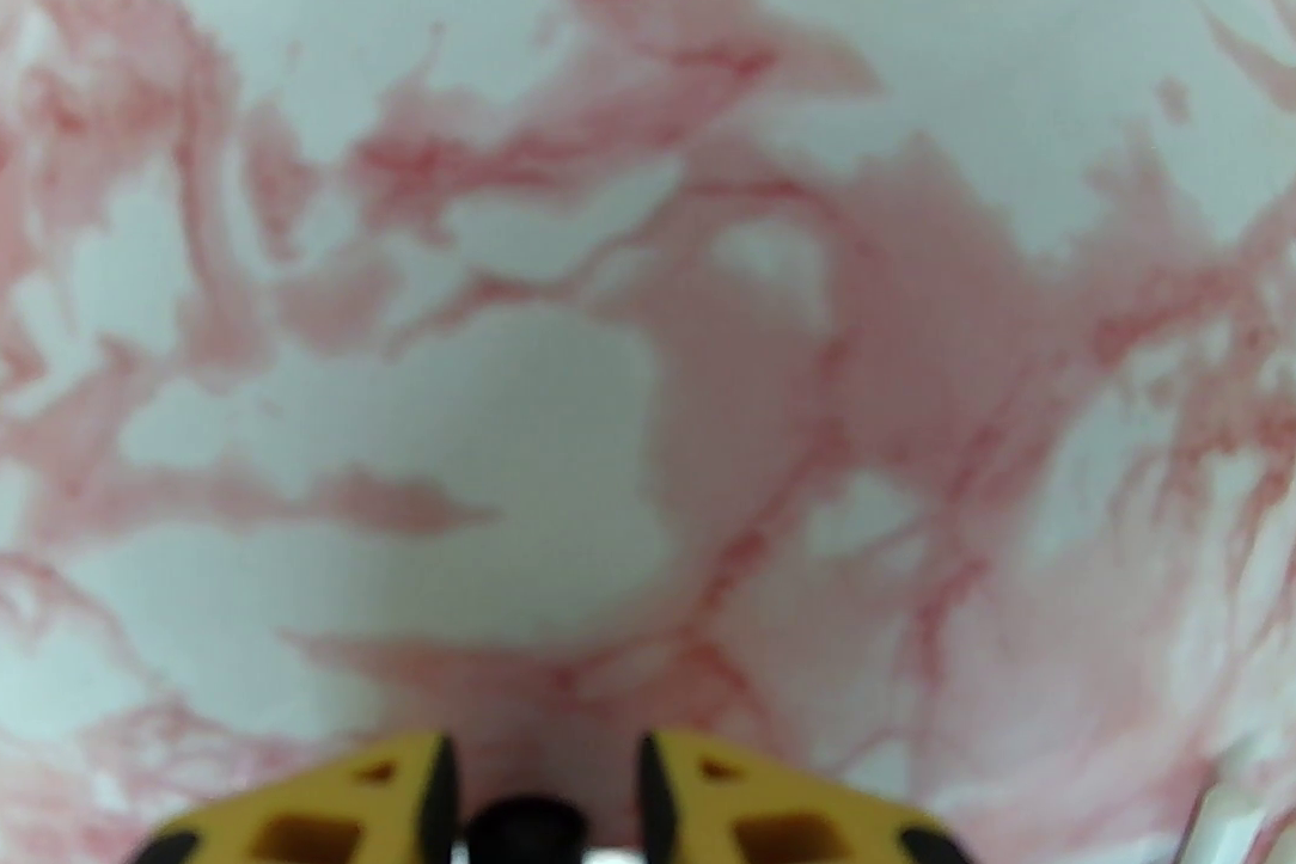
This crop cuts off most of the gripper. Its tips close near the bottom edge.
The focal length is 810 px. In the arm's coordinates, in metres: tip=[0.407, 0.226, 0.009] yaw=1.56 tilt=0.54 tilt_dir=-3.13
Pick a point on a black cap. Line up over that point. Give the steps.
Black cap: at (525, 841)
Spot straight below the gripper: (568, 747)
Error right in the image ≈ -0.006 m
Error up in the image ≈ -0.011 m
Image right, in the arm's axes = (cos(yaw), sin(yaw)) = (cos(1.56), sin(1.56)) = (0.011, 1.000)
Image up, in the arm's axes = (-sin(yaw), cos(yaw)) = (-1.000, 0.011)
Move = error right · image right + error up · image up = -0.006 · (0.011, 1.000) + (-0.011) · (-1.000, 0.011) = (0.011, -0.006) m
Goal = tip + move = (0.407, 0.226) + (0.011, -0.006) = (0.418, 0.220) m
Distance to move = √(0.011² + (-0.006)²) = 0.013 m
Lined up already (within 0.02 m)? 0.013 < 0.02, so yes
